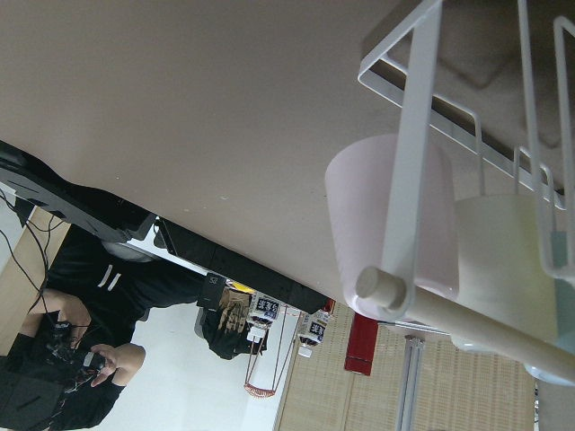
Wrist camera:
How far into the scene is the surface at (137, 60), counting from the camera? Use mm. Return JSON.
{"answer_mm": 343}
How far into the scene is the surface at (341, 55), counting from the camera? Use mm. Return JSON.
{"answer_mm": 286}
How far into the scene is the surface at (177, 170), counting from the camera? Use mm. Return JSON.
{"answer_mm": 514}
